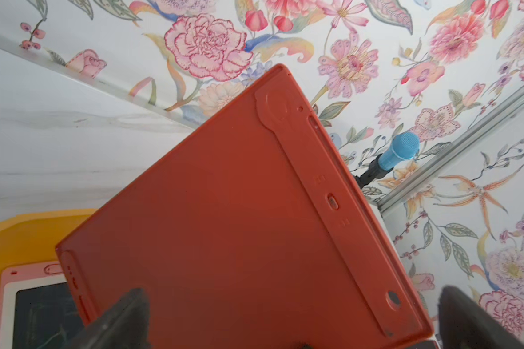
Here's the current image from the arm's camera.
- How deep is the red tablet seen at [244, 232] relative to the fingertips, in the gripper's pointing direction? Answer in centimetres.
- Estimated 5.4 centimetres.
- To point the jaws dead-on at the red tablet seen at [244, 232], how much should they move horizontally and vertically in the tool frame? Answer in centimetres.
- Move the gripper 2.6 centimetres left and 2.3 centimetres down.
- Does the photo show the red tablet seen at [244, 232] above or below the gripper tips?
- The red tablet seen at [244, 232] appears above the gripper tips in the photo.
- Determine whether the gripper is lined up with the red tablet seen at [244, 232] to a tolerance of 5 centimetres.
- yes
